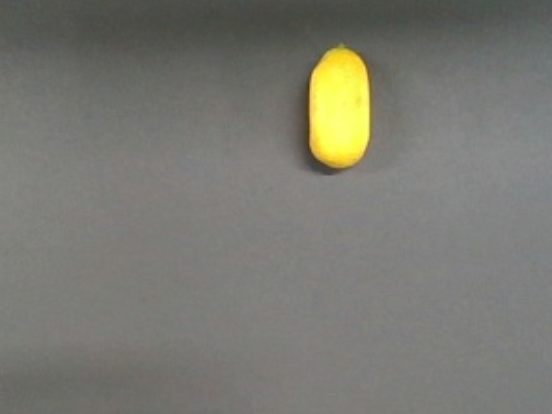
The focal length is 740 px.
The distance between the lens and pixel (x=51, y=77) is 56.3 centimeters.
In camera coordinates, pixel (x=510, y=312) has a depth of 58.5 centimeters.
Measured from the camera, pixel (x=265, y=6) is 56.6 centimeters away.
